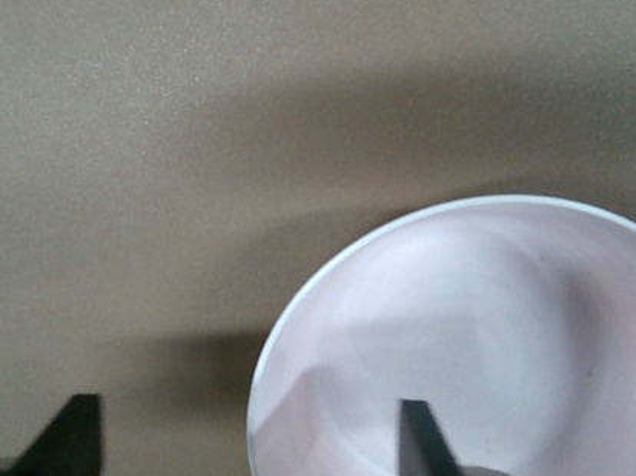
What is the depth value of point (x=5, y=52)? Roughly is fine.
Answer:
0.17 metres
Give me the range from the camera to point (x=215, y=266). Roughly is fine.
Answer:
0.19 metres
Point (x=85, y=258): less than 0.42 metres from camera? Reply YES or NO.
Answer:
YES
I'd like to know the distance between point (x=215, y=266) and point (x=135, y=438). Roughly is fine.
Answer:
0.07 metres
Point (x=263, y=329): less than 0.09 metres from camera? Reply YES or NO.
Answer:
NO
Tell me which of point (x=498, y=19) and point (x=135, y=438) is more distant from the lens.
Answer:
point (x=135, y=438)
Please report the distance between the lens and point (x=498, y=120). Roughly is fine.
Answer:
0.18 metres
I want to know how far point (x=263, y=329) is from point (x=85, y=258). Roughly is fine.
Answer:
0.06 metres
